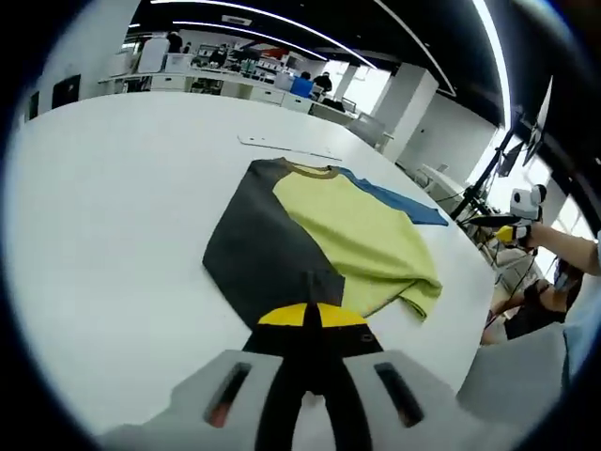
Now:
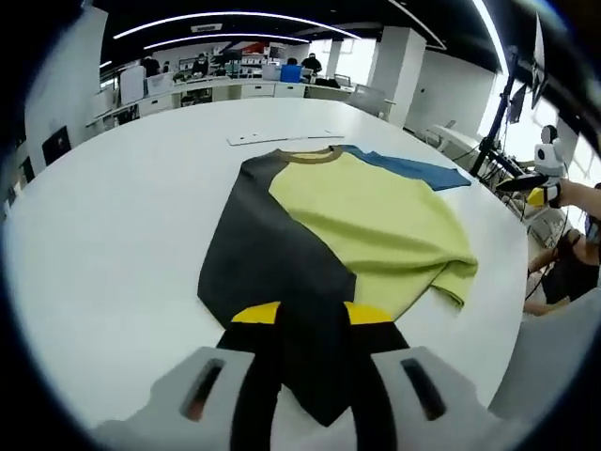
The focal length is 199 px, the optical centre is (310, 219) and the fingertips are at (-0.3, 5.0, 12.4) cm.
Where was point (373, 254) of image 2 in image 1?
[354, 260]
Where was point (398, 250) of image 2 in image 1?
[375, 261]
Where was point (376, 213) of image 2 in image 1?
[360, 230]
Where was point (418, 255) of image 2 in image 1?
[391, 268]
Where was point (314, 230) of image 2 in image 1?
[309, 231]
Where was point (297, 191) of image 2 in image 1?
[297, 197]
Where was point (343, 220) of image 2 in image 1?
[333, 229]
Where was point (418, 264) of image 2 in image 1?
[391, 276]
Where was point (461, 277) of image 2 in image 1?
[426, 295]
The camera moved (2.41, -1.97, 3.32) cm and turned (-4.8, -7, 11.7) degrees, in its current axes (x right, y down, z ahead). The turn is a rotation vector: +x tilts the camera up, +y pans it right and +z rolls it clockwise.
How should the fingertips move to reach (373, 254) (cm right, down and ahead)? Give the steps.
In image 1: (354, 260)
Lens distortion: small
Without the rotation = (354, 260) rotated by (4.8, 7, -11.7) degrees = (386, 232)
Disparity in y = 232 - 254 = -22 px
Pixels from centre = 232 - 219 = 13 px
Depth = (focal length * move down - pixels from centre * move ahead) / disparity = (199 * (-1.97) - 13 * 3.32) / (-22) = (-392.03 - 43.16) / (-22) = -435.19 / (-22) = 19.8 cm
Right of the camera ~ 6.6 cm
Down from the camera ~ 3.6 cm
Offset = (right, down, depth) - fingertips = (6.6, 3.6, 19.8) - (-0.3, 5.0, 12.4) = (6.9, -1.4, 7.4) cm
Would the fingertips close on that exact spot? no
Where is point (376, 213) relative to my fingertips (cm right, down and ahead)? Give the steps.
In image 1: (360, 230)
Lens distortion: small
Without the rotation = (360, 230) rotated by (4.8, 7, -11.7) degrees = (386, 200)
Disparity in y = 200 - 213 = -13 px
Pixels from centre = 200 - 219 = -19 px
Depth = (focal length * move down - pixels from centre * move ahead) / disparity = (199 * (-1.97) - (-19) * 3.32) / (-13) = (-392.03 - (-63.08)) / (-13) = -328.95 / (-13) = 25.3 cm
Right of the camera ~ 8.7 cm
Down from the camera ~ -0.8 cm
Offset = (right, down, depth) - fingertips = (8.7, -0.8, 25.3) - (-0.3, 5.0, 12.4) = (9.0, -5.8, 12.9) cm
Would the fingertips close on that exact spot? no
